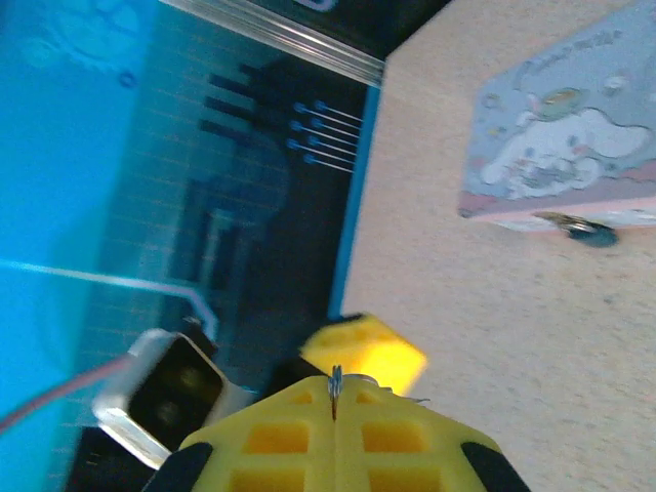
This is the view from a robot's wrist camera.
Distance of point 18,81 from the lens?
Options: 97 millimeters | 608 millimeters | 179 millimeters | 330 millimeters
608 millimeters

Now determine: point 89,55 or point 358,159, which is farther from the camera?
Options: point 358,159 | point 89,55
point 358,159

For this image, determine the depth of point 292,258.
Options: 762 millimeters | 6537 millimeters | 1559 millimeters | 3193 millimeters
762 millimeters

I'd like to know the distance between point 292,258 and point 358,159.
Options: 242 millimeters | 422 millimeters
242 millimeters

